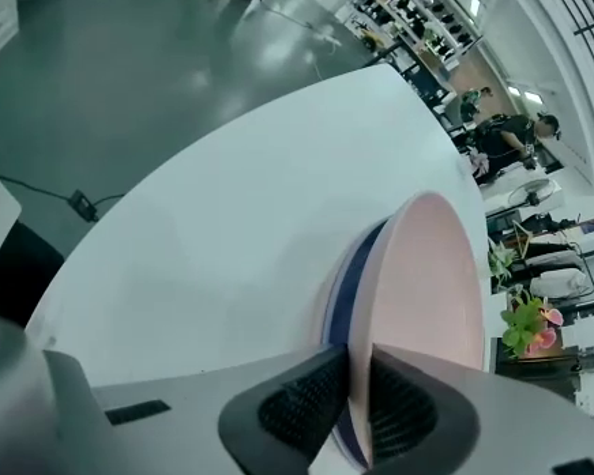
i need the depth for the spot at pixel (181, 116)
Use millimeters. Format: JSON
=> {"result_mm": 1127}
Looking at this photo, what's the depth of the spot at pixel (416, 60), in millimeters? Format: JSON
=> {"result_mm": 1226}
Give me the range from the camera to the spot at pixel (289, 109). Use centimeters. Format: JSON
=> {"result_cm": 24.1}
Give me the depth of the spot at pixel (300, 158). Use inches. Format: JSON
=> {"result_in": 9.0}
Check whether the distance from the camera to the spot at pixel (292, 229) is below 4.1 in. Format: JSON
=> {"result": false}
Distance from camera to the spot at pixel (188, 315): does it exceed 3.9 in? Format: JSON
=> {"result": true}
